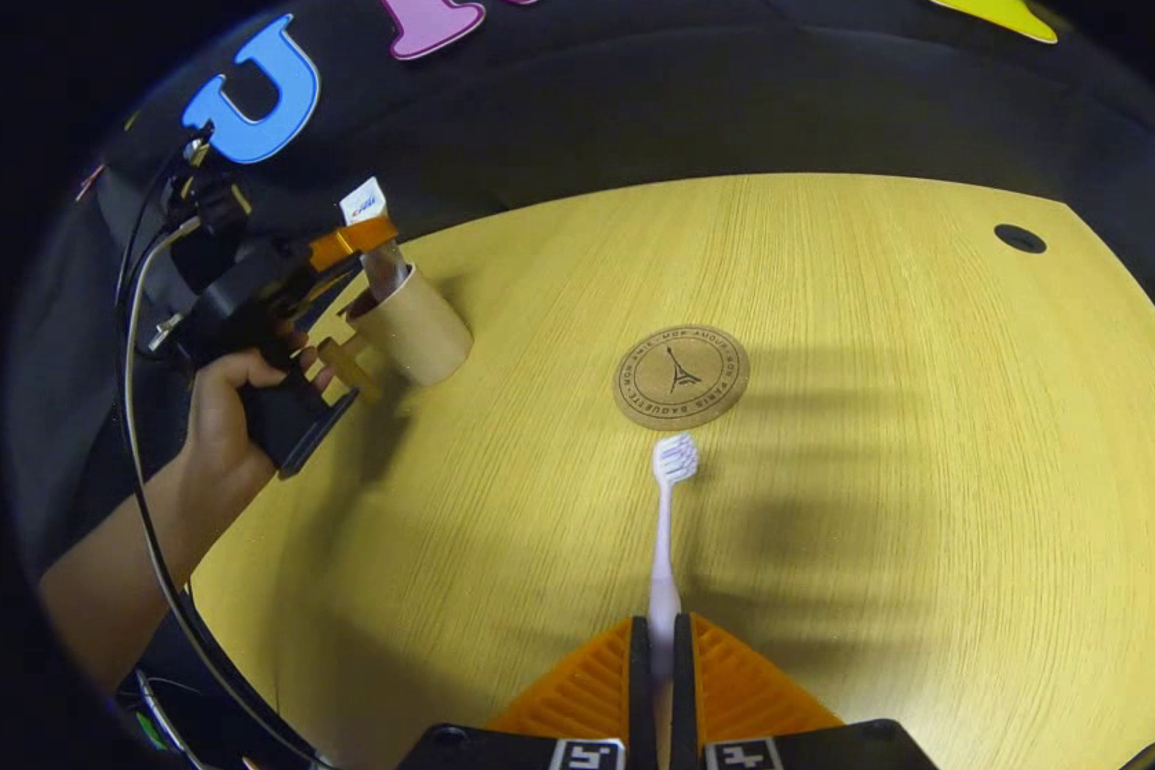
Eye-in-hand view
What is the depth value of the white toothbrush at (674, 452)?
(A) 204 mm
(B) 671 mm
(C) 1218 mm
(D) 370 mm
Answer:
A
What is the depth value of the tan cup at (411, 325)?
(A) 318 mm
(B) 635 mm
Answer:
A
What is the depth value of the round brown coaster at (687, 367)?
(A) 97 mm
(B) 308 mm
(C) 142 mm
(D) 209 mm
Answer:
B
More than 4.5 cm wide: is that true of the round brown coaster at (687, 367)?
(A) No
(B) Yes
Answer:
B
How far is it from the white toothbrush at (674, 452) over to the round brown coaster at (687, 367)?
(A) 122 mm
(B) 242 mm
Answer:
A
